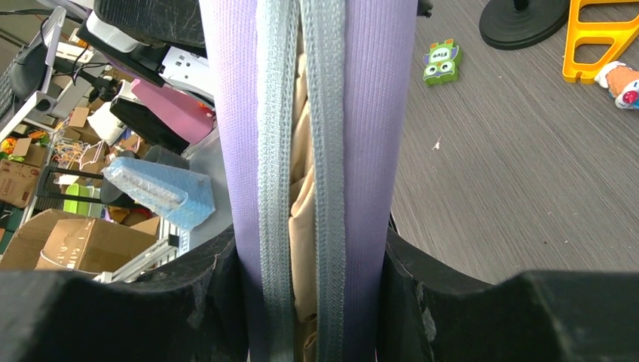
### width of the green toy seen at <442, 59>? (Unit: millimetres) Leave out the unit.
53

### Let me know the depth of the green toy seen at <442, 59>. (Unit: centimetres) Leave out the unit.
49.9

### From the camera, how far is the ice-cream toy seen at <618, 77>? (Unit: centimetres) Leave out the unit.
34.6

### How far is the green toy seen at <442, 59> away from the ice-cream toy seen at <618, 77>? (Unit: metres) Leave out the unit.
0.215

